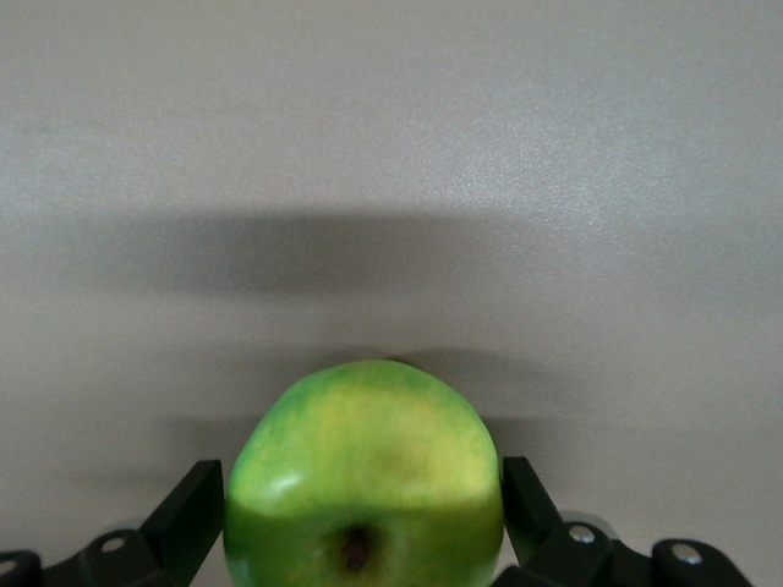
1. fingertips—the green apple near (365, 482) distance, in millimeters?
~55 mm
